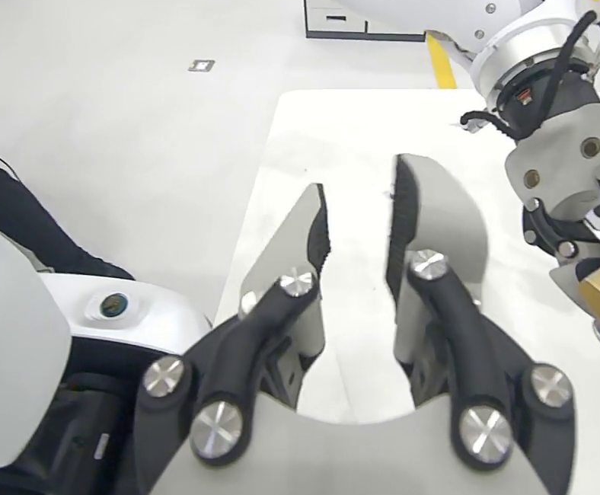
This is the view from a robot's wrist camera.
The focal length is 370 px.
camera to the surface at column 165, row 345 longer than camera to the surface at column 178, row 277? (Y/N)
N

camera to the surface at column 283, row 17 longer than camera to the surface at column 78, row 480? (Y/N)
Y

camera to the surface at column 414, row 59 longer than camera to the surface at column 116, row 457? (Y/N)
Y

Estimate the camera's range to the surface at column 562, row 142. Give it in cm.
20.3 centimetres

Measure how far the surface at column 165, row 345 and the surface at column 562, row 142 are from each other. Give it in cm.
74.0 centimetres

